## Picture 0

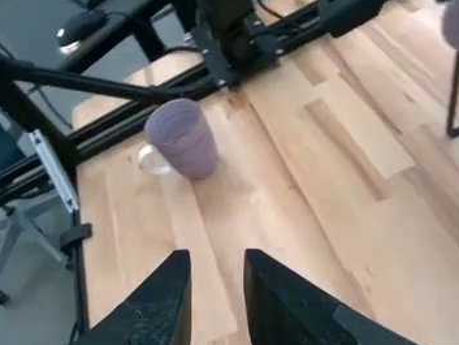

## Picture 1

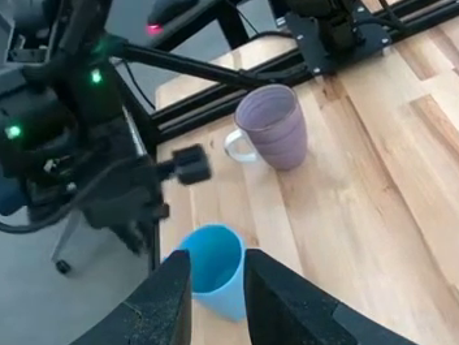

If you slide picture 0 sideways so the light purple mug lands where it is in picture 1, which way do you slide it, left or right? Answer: right
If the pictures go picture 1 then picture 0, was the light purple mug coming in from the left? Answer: no
